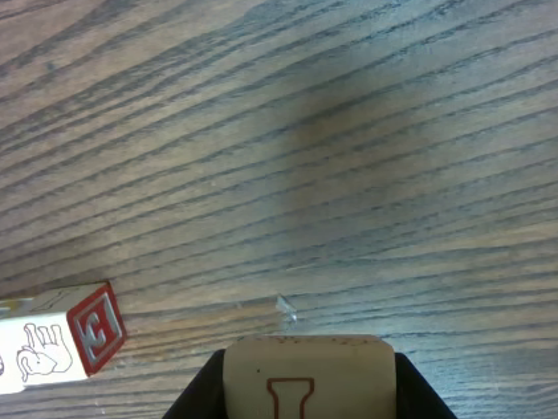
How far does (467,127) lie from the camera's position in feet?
0.50

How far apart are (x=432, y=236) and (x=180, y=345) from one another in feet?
0.40

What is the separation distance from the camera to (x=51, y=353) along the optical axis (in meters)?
0.17

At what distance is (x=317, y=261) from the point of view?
177 millimetres

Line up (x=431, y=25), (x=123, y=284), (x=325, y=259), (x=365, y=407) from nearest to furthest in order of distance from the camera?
1. (x=365, y=407)
2. (x=431, y=25)
3. (x=325, y=259)
4. (x=123, y=284)

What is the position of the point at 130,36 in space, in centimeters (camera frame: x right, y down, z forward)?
(-5.5, -6.5, 16.9)

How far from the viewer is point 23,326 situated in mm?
175

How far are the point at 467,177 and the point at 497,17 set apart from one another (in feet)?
0.18

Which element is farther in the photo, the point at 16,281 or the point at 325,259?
the point at 16,281

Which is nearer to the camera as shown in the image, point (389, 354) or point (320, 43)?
point (389, 354)

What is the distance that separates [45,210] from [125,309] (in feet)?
0.18

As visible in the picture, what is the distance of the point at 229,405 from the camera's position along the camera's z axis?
0.256ft

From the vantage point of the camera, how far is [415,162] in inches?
6.26

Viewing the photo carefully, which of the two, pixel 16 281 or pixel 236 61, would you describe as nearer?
pixel 236 61

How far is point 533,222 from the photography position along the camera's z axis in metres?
0.15

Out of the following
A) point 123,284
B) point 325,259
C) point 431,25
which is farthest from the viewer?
point 123,284

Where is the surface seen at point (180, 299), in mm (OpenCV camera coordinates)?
(-42, 39, 193)

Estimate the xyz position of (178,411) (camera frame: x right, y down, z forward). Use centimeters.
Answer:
(-1.5, 3.2, 6.8)

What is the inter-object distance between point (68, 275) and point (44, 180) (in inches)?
1.68

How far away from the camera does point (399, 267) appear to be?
6.70 inches

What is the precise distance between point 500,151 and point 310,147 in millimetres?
71

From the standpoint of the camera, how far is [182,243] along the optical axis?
18.6cm

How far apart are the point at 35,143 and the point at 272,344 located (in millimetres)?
153
